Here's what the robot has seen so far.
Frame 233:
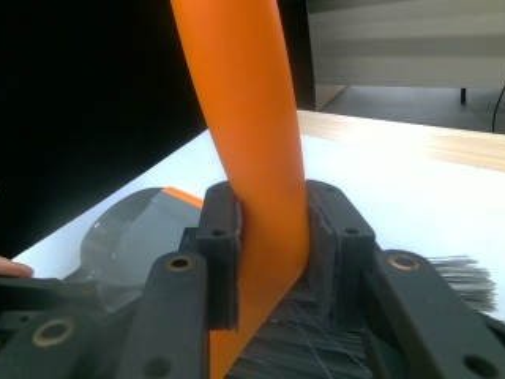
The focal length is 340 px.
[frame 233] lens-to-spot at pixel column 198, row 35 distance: 7.7 centimeters
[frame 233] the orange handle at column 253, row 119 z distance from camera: 8.3 centimeters
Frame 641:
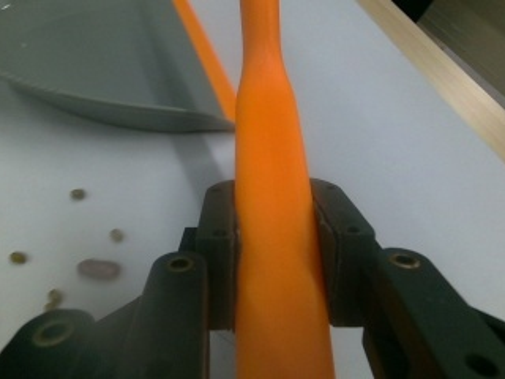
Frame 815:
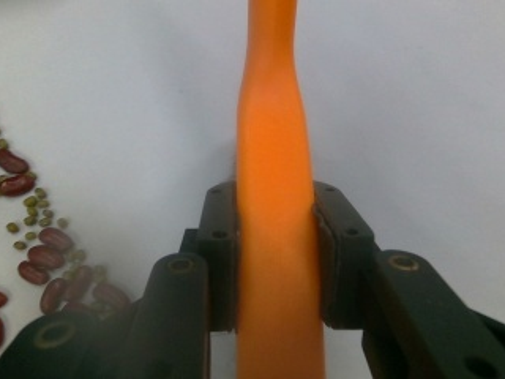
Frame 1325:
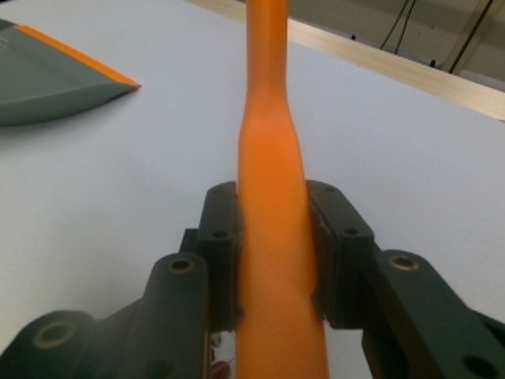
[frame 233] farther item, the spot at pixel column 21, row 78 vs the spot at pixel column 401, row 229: the spot at pixel column 21, row 78
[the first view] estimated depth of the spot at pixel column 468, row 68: 126.7 centimeters
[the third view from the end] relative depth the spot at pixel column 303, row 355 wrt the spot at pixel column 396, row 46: -27.2 centimeters
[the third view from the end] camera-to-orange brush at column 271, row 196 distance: 8.5 centimeters
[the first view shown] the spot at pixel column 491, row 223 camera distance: 28.8 centimeters
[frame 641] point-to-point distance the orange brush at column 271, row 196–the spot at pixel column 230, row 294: 2.5 centimeters
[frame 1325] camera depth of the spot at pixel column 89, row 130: 25.7 centimeters
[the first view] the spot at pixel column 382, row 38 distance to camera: 140.1 centimeters
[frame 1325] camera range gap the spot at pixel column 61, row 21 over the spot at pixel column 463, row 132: 8.5 centimeters
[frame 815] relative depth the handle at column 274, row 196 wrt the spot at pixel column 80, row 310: -6.1 centimeters
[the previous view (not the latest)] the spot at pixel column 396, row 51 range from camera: 20.1 centimeters
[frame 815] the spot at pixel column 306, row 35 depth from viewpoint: 19.9 centimeters
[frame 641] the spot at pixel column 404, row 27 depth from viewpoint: 37.9 centimeters
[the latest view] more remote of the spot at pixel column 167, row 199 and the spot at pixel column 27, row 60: the spot at pixel column 27, row 60
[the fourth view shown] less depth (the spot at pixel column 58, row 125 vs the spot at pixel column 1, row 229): the spot at pixel column 1, row 229
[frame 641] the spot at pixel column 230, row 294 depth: 7.6 centimeters
